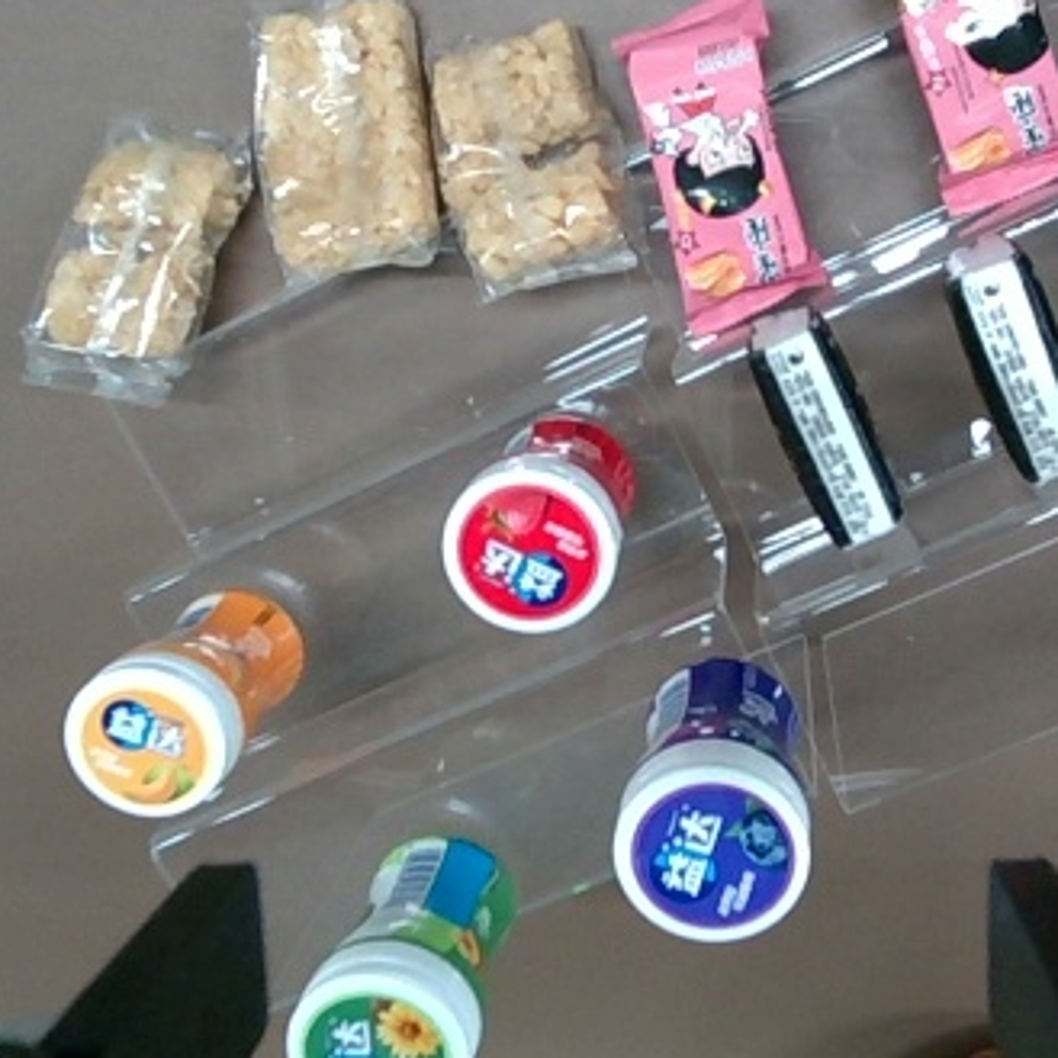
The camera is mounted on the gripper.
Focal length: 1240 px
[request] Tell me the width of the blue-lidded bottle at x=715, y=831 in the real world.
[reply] My estimate is 5.2 cm.
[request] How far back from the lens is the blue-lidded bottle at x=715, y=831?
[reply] Approximately 34.0 cm.
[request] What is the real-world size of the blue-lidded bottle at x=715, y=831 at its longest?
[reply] Roughly 9.1 cm at its longest.
